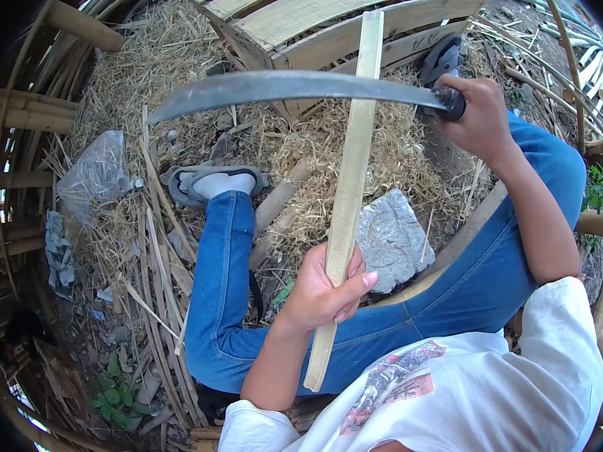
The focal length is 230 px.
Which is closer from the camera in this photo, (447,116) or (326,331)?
(447,116)

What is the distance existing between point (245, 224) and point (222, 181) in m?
0.132

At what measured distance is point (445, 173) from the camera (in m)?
0.546

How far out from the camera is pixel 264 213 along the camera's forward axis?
21.86 inches

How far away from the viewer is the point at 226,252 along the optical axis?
460mm

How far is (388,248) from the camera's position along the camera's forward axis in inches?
18.99

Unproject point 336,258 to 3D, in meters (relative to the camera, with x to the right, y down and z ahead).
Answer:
(0.036, 0.035, 0.241)

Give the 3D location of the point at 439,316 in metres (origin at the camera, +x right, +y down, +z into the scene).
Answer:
(0.229, 0.149, 0.315)

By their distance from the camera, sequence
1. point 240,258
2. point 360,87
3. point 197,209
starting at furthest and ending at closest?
1. point 197,209
2. point 240,258
3. point 360,87

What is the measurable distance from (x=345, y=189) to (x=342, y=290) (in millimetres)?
100

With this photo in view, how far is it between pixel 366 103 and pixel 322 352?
0.953ft

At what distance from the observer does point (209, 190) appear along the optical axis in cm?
53.3

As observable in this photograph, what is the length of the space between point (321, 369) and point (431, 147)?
0.600 metres

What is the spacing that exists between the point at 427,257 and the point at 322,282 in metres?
0.357

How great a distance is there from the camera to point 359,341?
0.357 metres

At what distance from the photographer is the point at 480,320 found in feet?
0.929

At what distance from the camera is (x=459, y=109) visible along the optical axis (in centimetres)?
17.1

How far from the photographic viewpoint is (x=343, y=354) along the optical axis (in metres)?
0.354

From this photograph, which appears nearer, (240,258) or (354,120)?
(354,120)

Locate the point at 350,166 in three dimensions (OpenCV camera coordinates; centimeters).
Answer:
(4.8, -5.9, 22.1)

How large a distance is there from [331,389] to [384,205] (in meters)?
0.398

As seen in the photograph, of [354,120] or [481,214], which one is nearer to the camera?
[354,120]

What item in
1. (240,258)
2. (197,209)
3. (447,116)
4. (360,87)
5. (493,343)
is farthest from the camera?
(197,209)
